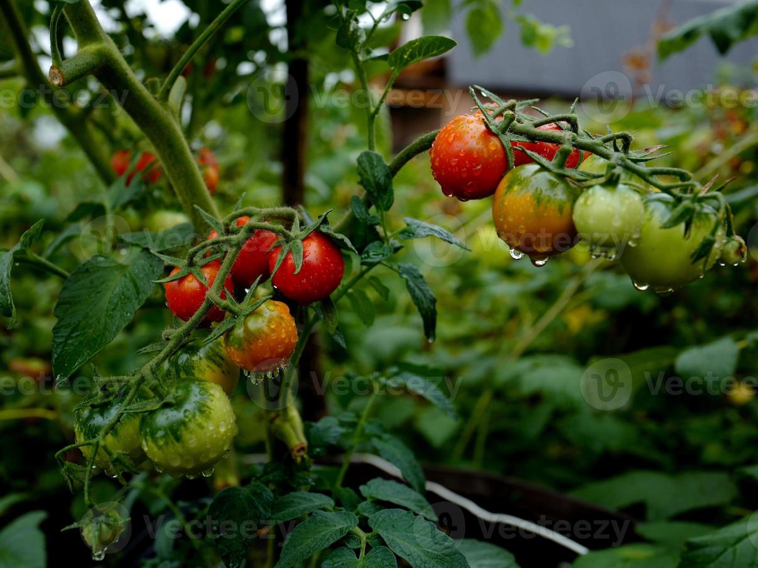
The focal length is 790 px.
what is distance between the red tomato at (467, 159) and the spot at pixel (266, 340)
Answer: 151 mm
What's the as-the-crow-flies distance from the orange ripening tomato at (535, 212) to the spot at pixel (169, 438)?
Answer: 225 mm
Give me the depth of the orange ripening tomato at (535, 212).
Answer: 416 mm
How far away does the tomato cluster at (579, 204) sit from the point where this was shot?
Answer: 403 mm
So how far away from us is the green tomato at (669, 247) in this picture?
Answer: 395 mm
